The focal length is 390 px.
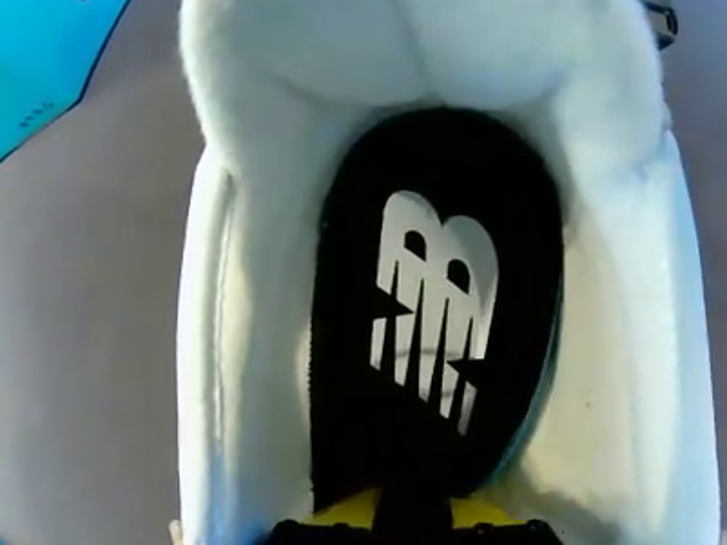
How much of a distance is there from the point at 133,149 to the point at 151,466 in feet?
0.538

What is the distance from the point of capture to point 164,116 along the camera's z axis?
0.176 meters

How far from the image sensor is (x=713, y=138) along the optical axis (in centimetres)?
11.4

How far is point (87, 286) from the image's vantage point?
6.78 inches

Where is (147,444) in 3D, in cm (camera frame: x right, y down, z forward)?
(-10.7, 7.6, 15.1)

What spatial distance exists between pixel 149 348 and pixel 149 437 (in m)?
0.042

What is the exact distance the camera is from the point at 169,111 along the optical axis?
0.575ft

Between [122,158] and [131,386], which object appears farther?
[122,158]

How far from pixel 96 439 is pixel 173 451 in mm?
63

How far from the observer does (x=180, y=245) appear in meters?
0.159

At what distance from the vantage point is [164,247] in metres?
0.161

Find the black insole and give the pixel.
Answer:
(425,294)

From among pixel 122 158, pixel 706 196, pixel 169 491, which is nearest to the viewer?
pixel 706 196

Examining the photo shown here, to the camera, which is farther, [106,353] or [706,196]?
[106,353]

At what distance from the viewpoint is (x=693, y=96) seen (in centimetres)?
11.8

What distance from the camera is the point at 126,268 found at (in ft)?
0.544

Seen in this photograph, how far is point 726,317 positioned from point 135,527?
306 mm

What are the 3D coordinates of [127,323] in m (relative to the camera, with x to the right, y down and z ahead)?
(-0.116, 0.019, 0.161)
